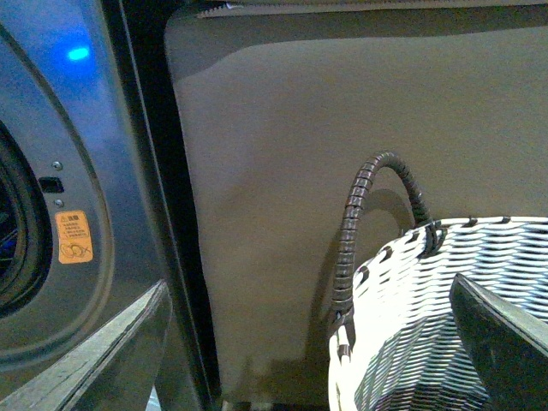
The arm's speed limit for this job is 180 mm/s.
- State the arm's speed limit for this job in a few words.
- 180 mm/s
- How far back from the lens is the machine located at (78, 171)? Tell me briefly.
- Somewhere near 11.5 inches.
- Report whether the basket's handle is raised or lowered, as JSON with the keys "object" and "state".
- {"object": "basket handle", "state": "raised"}
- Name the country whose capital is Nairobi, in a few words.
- Kenya
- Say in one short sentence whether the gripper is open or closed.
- The gripper is open.
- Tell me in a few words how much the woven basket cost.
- Can't tell from the photo.
